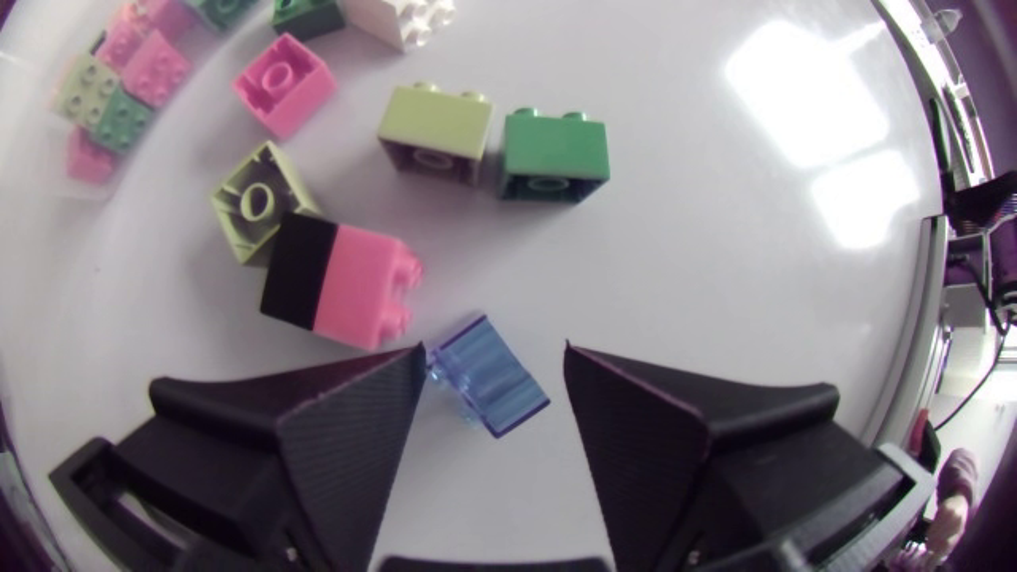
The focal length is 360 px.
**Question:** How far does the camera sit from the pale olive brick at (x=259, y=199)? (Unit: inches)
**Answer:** 4.2 in

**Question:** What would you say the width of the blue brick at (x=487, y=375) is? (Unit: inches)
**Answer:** 0.7 in

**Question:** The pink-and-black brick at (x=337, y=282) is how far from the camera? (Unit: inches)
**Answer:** 3.6 in

